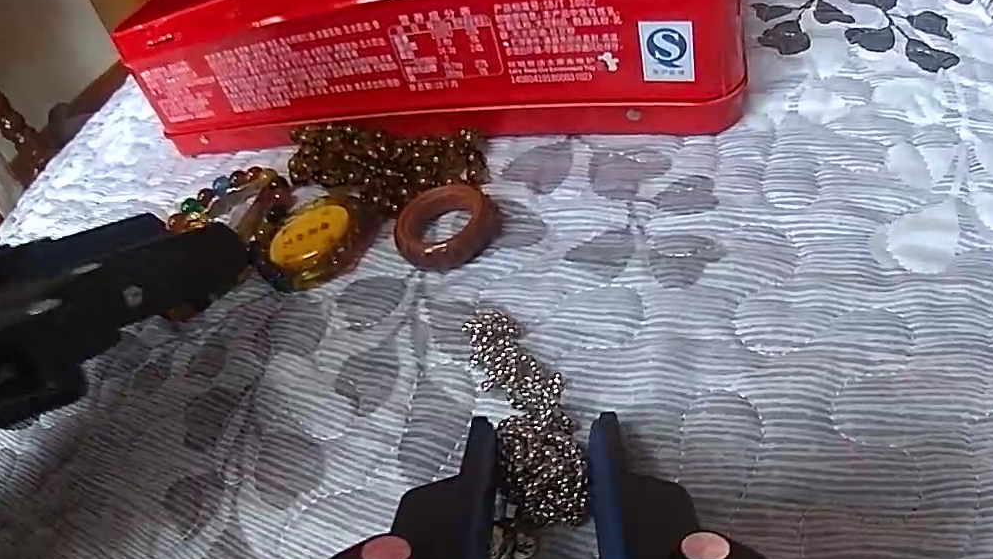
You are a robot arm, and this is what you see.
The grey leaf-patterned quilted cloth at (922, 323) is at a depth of 0.126 meters.
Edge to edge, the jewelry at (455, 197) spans 0.029 meters.
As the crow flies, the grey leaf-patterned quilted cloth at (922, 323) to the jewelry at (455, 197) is 0.131 meters.
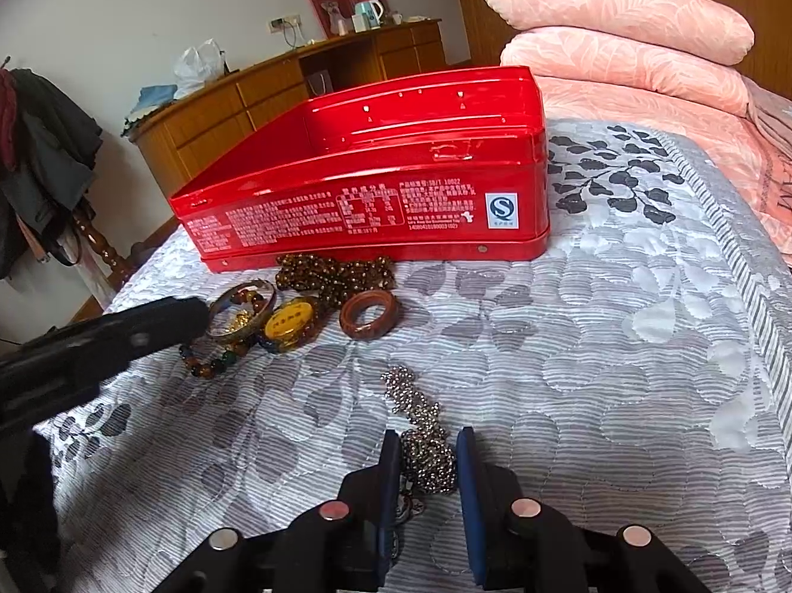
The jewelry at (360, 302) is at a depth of 0.178 meters.
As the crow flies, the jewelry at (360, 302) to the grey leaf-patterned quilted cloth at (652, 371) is 0.137 meters.
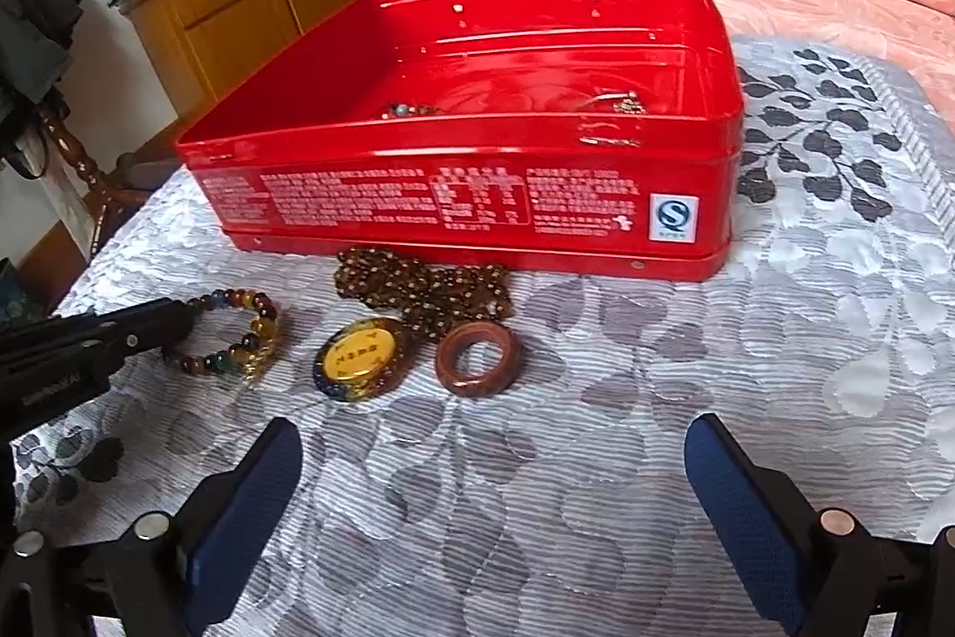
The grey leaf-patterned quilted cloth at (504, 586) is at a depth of 0.117 meters.
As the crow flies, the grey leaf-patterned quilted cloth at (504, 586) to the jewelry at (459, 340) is 0.084 meters.
